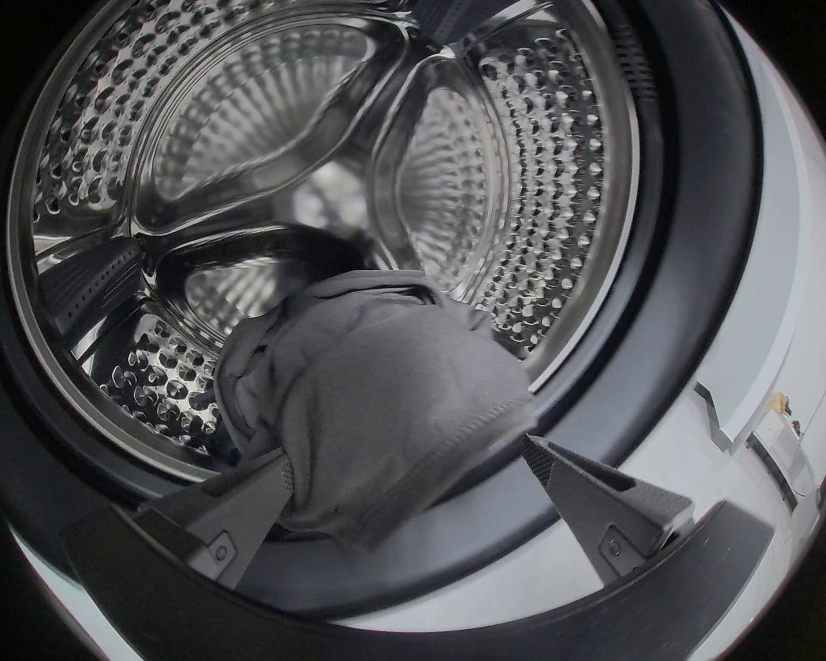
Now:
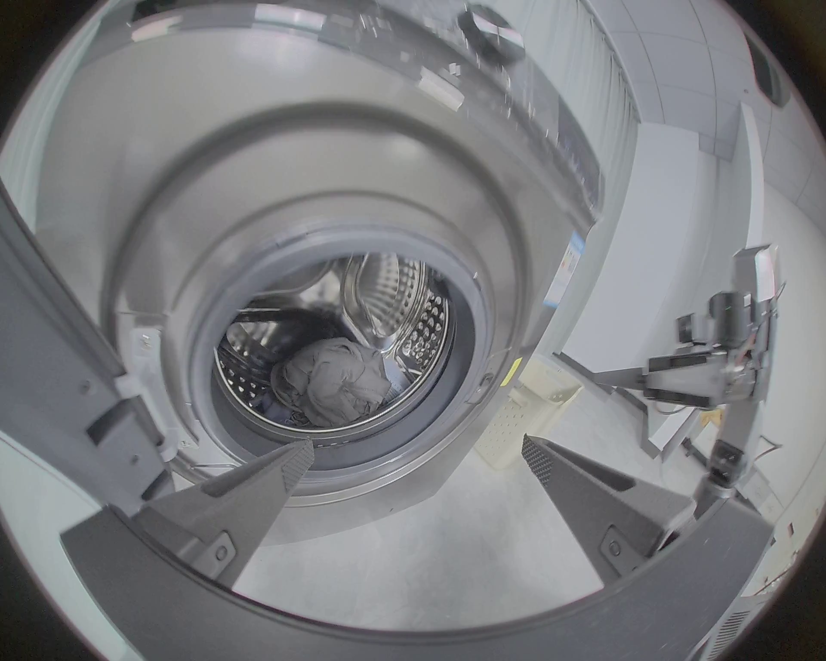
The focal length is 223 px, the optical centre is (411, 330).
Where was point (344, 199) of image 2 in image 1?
out of view
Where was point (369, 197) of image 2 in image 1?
out of view
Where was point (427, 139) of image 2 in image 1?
out of view
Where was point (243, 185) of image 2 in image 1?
out of view
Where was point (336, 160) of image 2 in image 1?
out of view
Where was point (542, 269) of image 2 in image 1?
out of view
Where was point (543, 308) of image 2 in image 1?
out of view
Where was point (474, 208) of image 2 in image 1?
out of view
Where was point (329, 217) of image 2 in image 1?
out of view
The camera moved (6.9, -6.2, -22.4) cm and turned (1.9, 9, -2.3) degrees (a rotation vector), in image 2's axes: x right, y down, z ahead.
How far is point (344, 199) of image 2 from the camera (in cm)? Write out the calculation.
In image 1: out of view, so can't triangulate
Depth by eye ~ 12.4 cm
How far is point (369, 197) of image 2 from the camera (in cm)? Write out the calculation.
In image 1: out of view, so can't triangulate
Depth by eye ~ 13.1 cm
